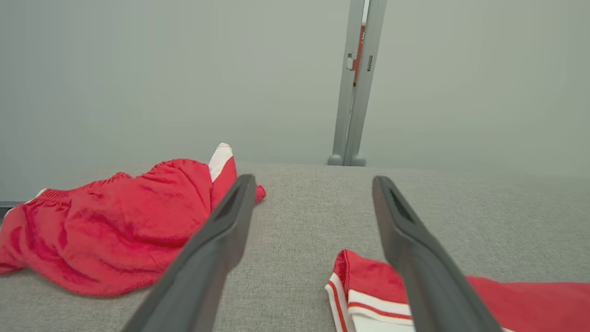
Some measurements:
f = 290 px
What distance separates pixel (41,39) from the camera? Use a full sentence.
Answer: Seen from the camera, pixel (41,39) lies at a depth of 61.3 cm.
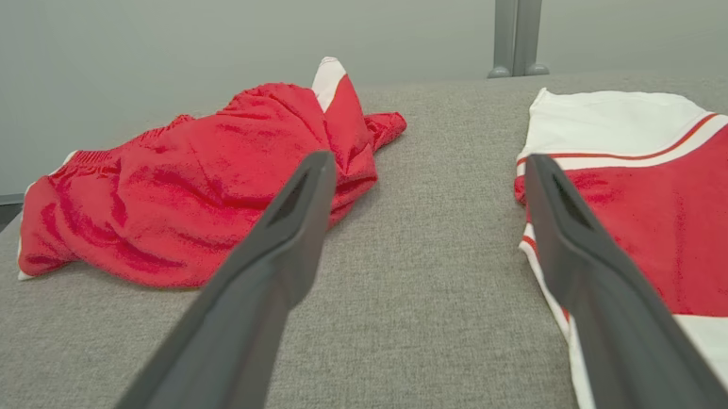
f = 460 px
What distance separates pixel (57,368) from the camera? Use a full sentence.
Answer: Seen from the camera, pixel (57,368) lies at a depth of 24.4 cm.
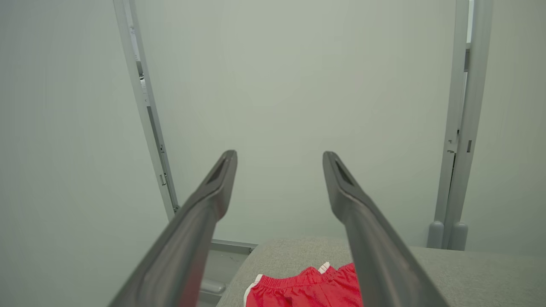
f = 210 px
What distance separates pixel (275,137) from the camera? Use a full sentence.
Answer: Seen from the camera, pixel (275,137) lies at a depth of 71.1 cm.
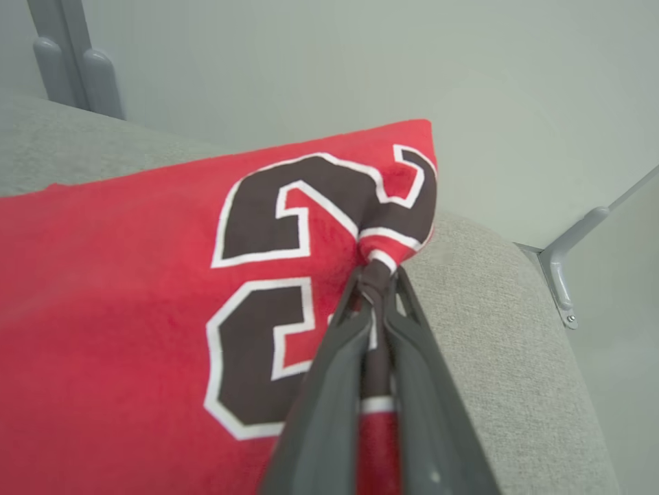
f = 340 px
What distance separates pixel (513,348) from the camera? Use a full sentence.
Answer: Seen from the camera, pixel (513,348) lies at a depth of 22.5 cm.
